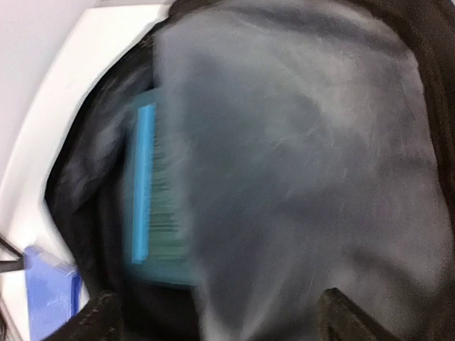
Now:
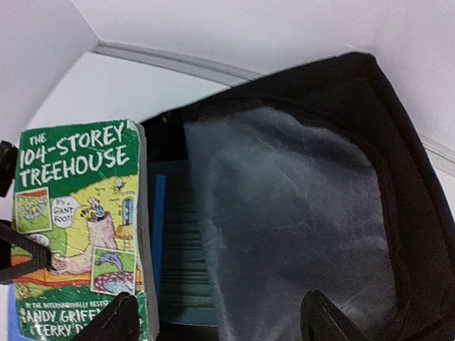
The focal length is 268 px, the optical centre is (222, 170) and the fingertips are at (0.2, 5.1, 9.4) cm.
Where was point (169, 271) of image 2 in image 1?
[156, 217]
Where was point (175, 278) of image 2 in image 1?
[161, 225]
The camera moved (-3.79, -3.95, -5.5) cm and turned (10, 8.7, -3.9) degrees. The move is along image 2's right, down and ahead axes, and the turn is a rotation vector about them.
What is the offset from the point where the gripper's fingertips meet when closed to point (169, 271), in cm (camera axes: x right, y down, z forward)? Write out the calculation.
Match in image 1: (156, 217)
Lens distortion: small
Corrected for the turn = (156, 217) rotated by (-10, -8.7, 3.9) degrees = (101, 265)
Parallax in x = 101 − 169 = -68 px
Pixels from centre = 101 − 222 = -121 px
Depth = (focal length × move right − pixels from centre × move ahead) / parallax = (268 × (-3.79) − (-121) × (-5.5)) / (-68) = (-1015.72 − 665.5) / (-68) = -1681.22 / (-68) = 24.7 cm
Right of the camera ≈ -5.2 cm
Down from the camera ≈ 9.9 cm
Offset = (right, down, depth) − fingertips = (-5.2, 9.9, 24.7) − (0.2, 5.1, 9.4) = (-5.4, 4.8, 15.3) cm
Would the fingertips close on that exact spot? no
